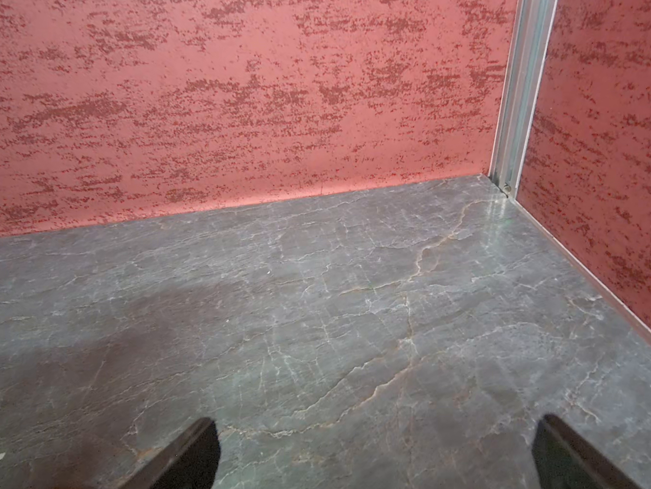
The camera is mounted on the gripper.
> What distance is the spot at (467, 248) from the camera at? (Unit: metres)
approximately 0.322 m
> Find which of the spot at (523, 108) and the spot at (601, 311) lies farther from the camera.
the spot at (523, 108)
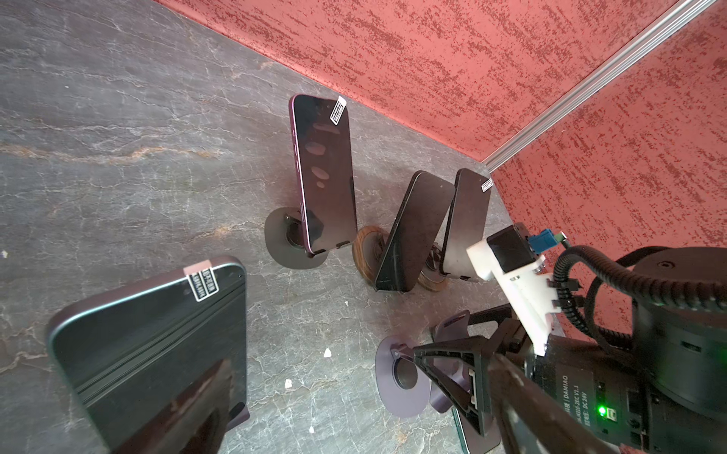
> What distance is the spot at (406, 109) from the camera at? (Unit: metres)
approximately 0.640 m
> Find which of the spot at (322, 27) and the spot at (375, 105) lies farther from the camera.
the spot at (375, 105)
